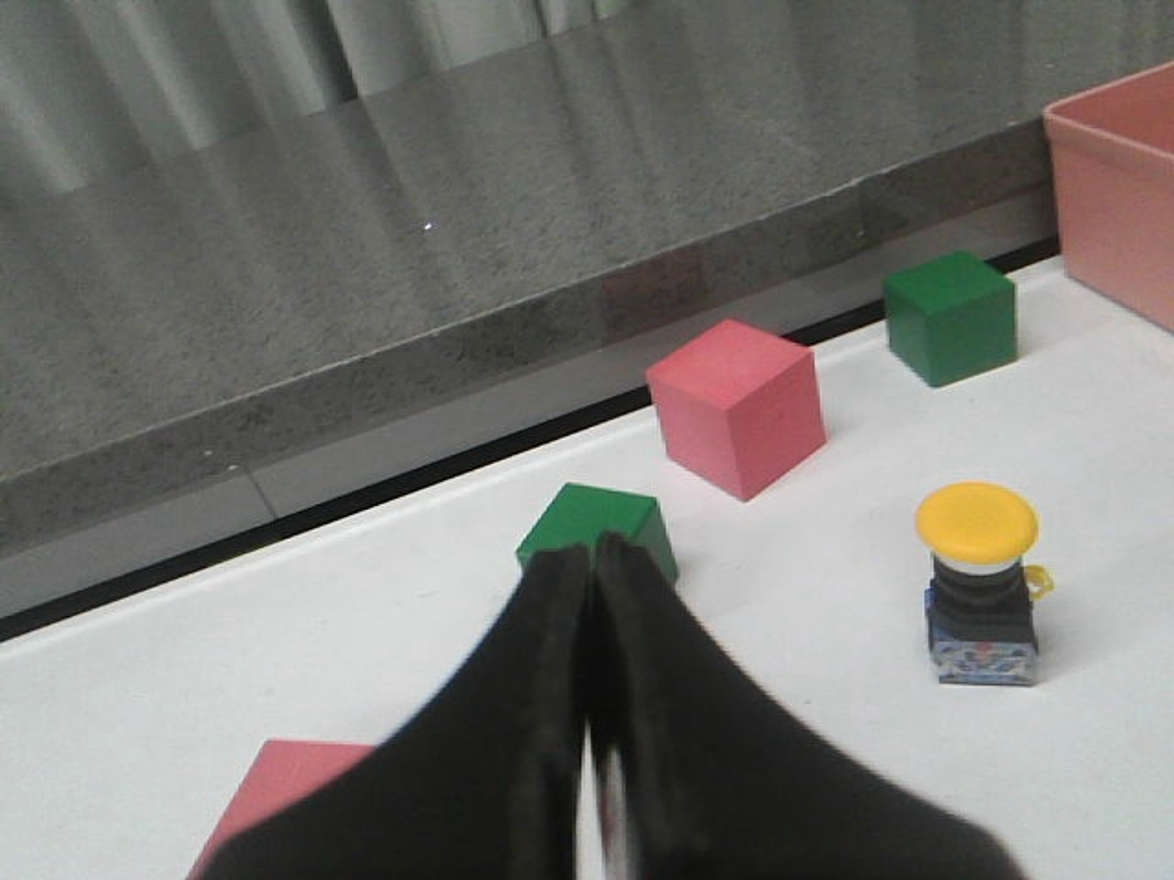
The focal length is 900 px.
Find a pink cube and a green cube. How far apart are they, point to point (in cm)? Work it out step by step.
Pink cube: pixel (736, 393), depth ≈ 42.6 cm
Green cube: pixel (947, 307), depth ≈ 45.9 cm
Offset in the image plane ≈ 12.0 cm
Depth offset = 45.9 − 42.6 = 3.3 cm
Straight-line distance = √(offset in the image plane² + depth offset²) = √(12.0² + 3.3²) = 12.4 cm
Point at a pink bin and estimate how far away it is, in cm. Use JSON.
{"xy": [1110, 132], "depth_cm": 48.5}
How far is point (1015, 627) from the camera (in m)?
0.319
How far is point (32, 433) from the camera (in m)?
0.493
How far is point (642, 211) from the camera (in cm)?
53.4
